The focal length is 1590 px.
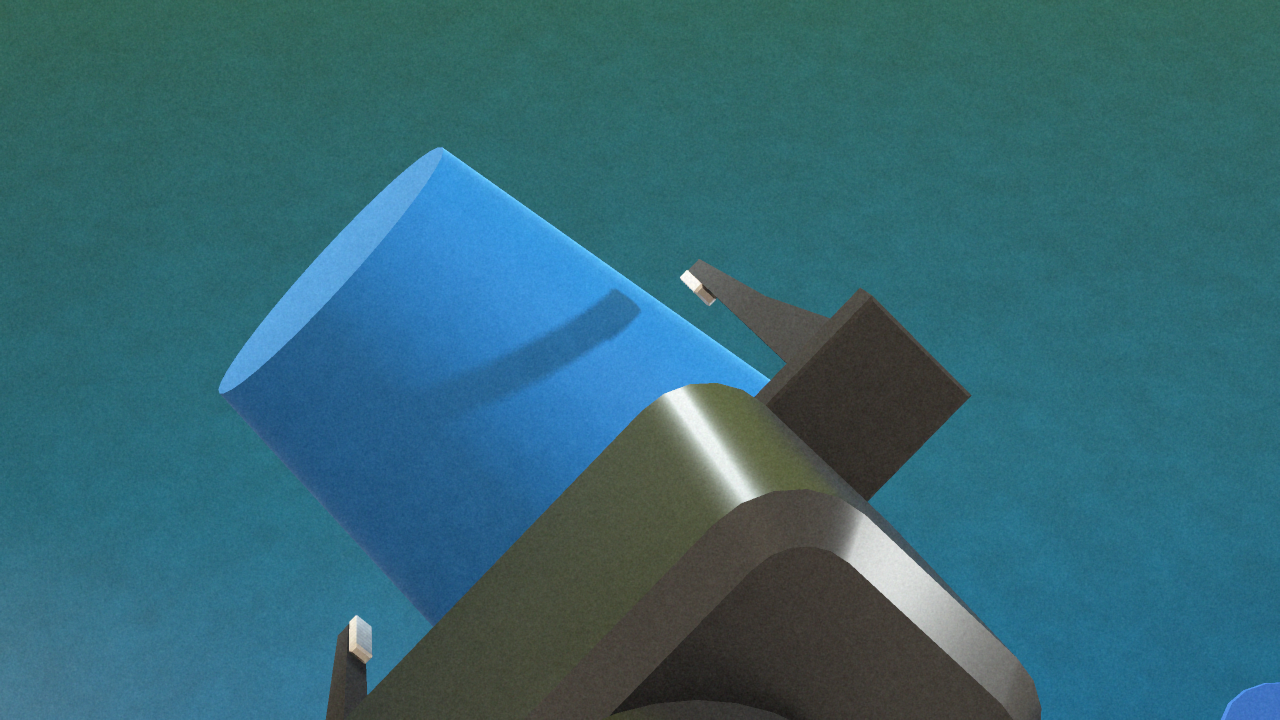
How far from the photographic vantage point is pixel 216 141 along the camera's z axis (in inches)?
103.15

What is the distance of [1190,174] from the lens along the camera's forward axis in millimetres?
2570

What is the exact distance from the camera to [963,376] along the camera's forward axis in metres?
2.178

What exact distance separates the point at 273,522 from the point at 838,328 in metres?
1.826

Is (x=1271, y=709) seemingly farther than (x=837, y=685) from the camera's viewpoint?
Yes

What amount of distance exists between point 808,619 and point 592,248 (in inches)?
88.74

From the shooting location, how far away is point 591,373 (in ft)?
0.935

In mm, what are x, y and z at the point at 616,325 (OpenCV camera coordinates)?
(-4, -6, 293)

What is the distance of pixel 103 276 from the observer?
233.5 cm

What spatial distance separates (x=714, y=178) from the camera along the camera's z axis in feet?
8.362

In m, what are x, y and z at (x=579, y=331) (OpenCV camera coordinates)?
(-0.011, -0.005, 0.287)

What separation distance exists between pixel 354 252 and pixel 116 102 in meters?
2.597

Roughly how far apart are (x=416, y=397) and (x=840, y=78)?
8.526 ft

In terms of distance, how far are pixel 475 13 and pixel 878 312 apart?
9.383ft

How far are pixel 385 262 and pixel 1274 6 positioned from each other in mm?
3086

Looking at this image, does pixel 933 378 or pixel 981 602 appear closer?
pixel 933 378

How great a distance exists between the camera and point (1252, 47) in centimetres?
289.5

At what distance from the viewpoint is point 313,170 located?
255.6cm

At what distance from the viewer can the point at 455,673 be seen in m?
0.181

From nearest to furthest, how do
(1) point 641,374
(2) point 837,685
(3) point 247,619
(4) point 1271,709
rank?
(2) point 837,685 < (1) point 641,374 < (4) point 1271,709 < (3) point 247,619

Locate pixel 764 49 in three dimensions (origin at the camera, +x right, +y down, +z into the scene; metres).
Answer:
(0.225, -0.562, 2.873)

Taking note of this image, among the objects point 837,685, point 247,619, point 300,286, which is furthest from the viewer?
point 247,619
